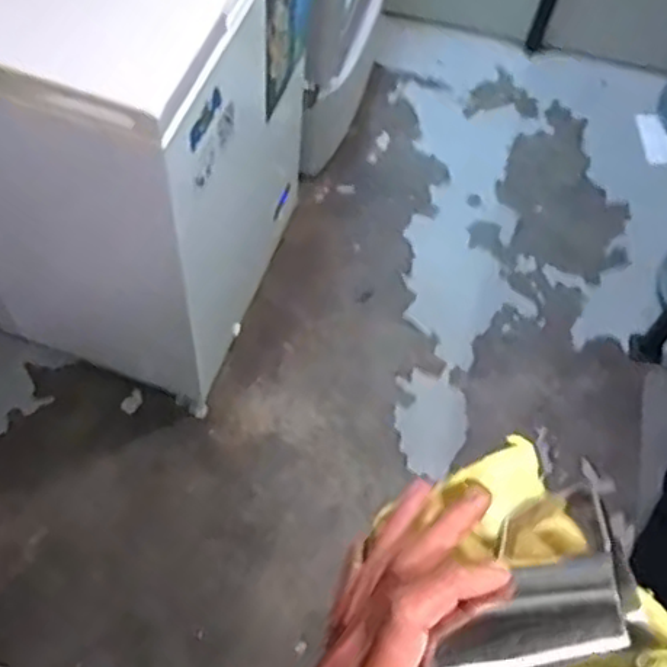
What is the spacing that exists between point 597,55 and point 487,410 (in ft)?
3.649

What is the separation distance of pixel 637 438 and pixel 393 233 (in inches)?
27.98

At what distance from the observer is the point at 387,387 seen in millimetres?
1779

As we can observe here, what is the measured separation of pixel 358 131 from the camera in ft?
6.873

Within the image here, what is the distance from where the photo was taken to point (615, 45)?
221.7 centimetres

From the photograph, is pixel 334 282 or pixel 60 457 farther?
pixel 334 282

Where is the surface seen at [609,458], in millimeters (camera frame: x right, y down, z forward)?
(562, 253, 1726)

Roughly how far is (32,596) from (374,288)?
97.2cm

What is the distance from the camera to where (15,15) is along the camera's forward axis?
1239 mm

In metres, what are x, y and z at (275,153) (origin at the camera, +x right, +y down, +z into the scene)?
(-0.120, -0.368, 1.650)

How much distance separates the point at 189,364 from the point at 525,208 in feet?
3.020

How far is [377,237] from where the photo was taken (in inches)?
77.98

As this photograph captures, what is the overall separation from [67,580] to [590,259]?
1.351m

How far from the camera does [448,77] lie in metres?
2.232

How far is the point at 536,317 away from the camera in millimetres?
1880

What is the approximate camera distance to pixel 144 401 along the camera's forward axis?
1716mm

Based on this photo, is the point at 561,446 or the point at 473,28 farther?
the point at 473,28

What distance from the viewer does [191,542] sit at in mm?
1566

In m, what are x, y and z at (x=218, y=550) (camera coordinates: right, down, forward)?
(-0.222, 0.413, 1.576)

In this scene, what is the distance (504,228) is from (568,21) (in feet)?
2.099

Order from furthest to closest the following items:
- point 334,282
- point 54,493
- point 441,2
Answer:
point 441,2, point 334,282, point 54,493

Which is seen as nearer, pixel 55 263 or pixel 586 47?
pixel 55 263

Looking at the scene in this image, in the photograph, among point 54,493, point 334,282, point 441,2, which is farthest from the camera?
point 441,2
